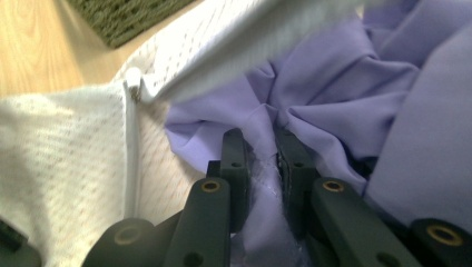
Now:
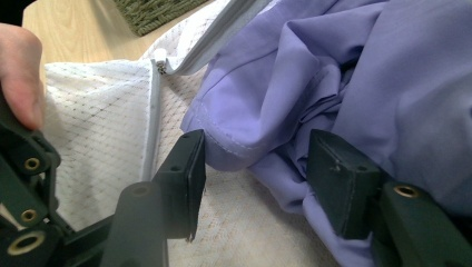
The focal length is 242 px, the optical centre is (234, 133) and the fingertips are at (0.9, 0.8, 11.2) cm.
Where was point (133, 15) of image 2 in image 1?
[102, 25]
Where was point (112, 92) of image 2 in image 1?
[81, 129]
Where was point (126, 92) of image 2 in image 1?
[97, 128]
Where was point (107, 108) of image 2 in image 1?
[76, 151]
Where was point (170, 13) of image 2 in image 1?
[147, 21]
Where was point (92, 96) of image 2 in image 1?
[58, 135]
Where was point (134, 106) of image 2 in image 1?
[107, 146]
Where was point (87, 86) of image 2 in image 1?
[50, 121]
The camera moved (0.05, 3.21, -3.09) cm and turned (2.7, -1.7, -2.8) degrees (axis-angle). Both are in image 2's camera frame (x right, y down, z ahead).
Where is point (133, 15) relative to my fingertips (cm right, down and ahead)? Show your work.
Same point in image 1: (102, 25)
Lens distortion: small
With the camera's turn undone = (102, 25) rotated by (-2.7, 1.7, 2.8) degrees = (119, 34)
Parallax in y = 34 - 15 = 19 px
Pixels from centre = 34 - 133 = -99 px
Depth = (focal length × move down - pixels from centre × move ahead) / parallax = (242 × 3.21 - (-99) × (-3.09)) / 19 = (776.82 - 305.91) / 19 = 470.91 / 19 = 24.8 cm
Right of the camera ≈ -10.5 cm
Down from the camera ≈ -12.3 cm
From the fingertips = (right, down, depth) - fingertips = (-10.5, -12.3, 24.8) - (0.9, 0.8, 11.2) = (-11.4, -13.1, 13.6) cm
Would closing now pinch that exact spot? no
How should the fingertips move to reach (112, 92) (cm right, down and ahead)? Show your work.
Same point in image 1: (81, 129)
Lens distortion: small
With the camera's turn undone = (81, 129) rotated by (-2.7, 1.7, 2.8) degrees = (91, 133)
Parallax in y = 133 - 92 = 41 px
Pixels from centre = 133 - 133 = 0 px
Depth = (focal length × move down - pixels from centre × move ahead) / parallax = (242 × 3.21 - 0 × (-3.09)) / 41 = (776.82 - 0) / 41 = 776.82 / 41 = 18.9 cm
Right of the camera = (x - centre x) × depth / focal length = (112 - 234) × 18.9 / 242 = -9.5 cm
Down from the camera = (y - centre y) × depth / focal length = (92 - 133) × 18.9 / 242 = -3.2 cm
From the fingertips = (right, down, depth) - fingertips = (-9.5, -3.2, 18.9) - (0.9, 0.8, 11.2) = (-10.4, -4.0, 7.7) cm
Would closing now pinch that exact spot? no
